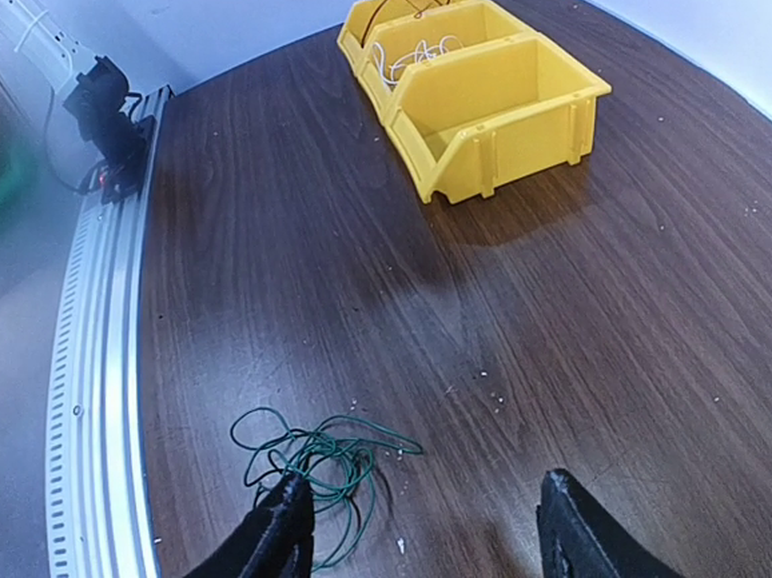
Which direction and how far sideways to align the fingertips with the yellow bin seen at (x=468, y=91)? In cm, please. Reply in plain English. -> Centering the tool tip on the yellow bin calls for a sideways translation of 4.5 centimetres right.
how far ahead along the gripper direction is the yellow bin
In cm, please. Reply in plain English. -> To be level with the yellow bin, the gripper must still advance 39.3 centimetres.
how about the yellow bin, up or down from the gripper axis in the gripper cam? Reply in plain English. -> To face the yellow bin head-on, the arm should shift in its camera frame up.
